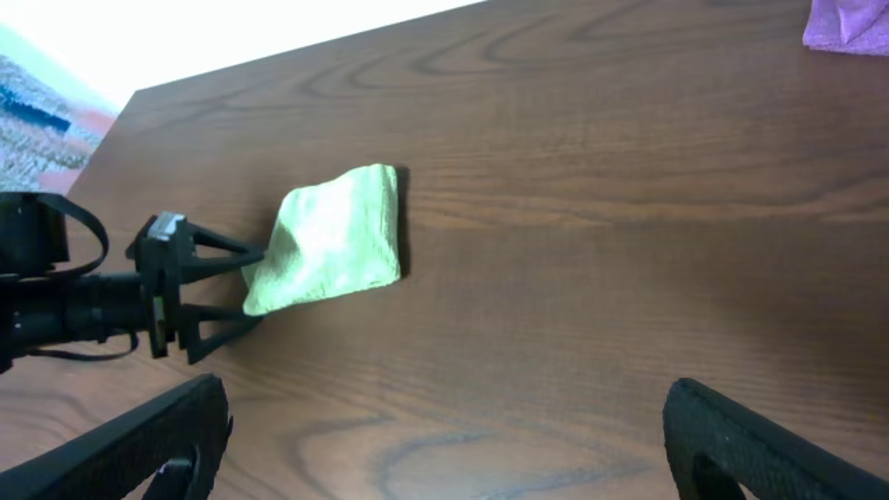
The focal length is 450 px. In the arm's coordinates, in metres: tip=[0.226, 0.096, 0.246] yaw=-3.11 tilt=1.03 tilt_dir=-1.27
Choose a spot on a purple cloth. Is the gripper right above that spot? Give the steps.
Purple cloth: pixel (848, 28)
Where the gripper would land: (600, 483)
Gap right in the picture ≈ 0.239 m
Gap up in the picture ≈ 0.304 m
Picture right, in the arm's axes = (cos(yaw), sin(yaw)) = (cos(-3.11), sin(-3.11)) = (-1.000, -0.032)
Picture up, in the arm's axes = (-sin(yaw), cos(yaw)) = (0.032, -1.000)
Move = gap right × picture right + gap up × picture up = 0.239 × (-1.000, -0.032) + 0.304 × (0.032, -1.000) = (-0.229, -0.312) m
New position = tip + move = (0.226, 0.096) + (-0.229, -0.312) = (-0.003, -0.216) m
Length of the move = √((-0.229)² + (-0.312)²) = 0.387 m
Lined up (within 0.02 m)? 0.387 ≥ 0.02, so no
